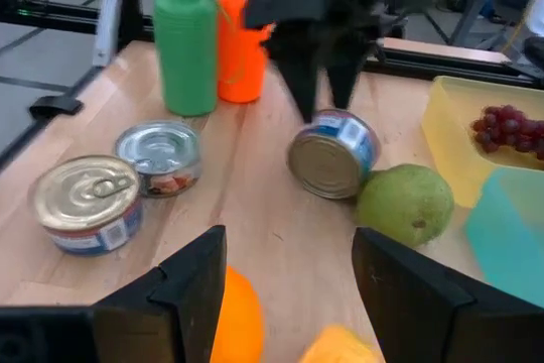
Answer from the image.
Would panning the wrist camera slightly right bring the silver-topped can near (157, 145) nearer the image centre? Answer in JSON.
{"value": "no"}
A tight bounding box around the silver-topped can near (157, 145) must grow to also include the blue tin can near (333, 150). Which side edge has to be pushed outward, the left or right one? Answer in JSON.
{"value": "right"}
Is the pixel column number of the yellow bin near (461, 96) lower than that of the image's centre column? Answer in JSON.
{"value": "no"}
